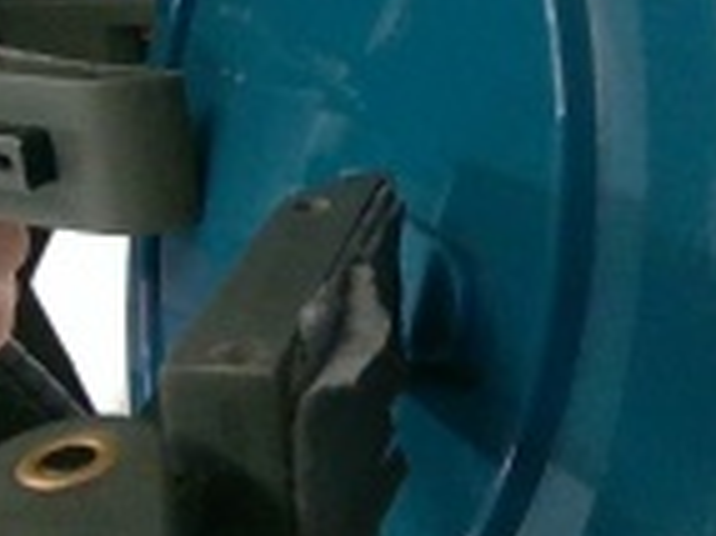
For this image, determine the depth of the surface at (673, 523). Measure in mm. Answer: 86 mm
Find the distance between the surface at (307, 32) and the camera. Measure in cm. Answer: 15.3 cm
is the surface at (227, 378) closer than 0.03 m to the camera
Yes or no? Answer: No
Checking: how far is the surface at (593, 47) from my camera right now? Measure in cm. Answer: 9.9 cm
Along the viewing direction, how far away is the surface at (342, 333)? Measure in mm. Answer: 81 mm
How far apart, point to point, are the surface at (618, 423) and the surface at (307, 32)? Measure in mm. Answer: 81 mm
